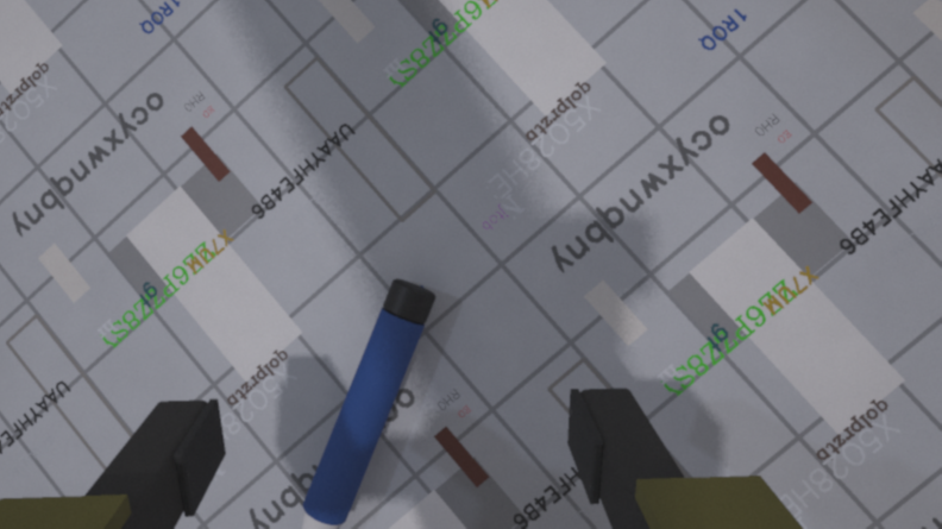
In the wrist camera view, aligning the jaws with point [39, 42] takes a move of 15 centimeters left and 10 centimeters up.
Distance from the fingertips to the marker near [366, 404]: 5 centimeters.
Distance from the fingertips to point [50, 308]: 16 centimeters.
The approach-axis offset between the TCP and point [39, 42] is 12 centimeters.
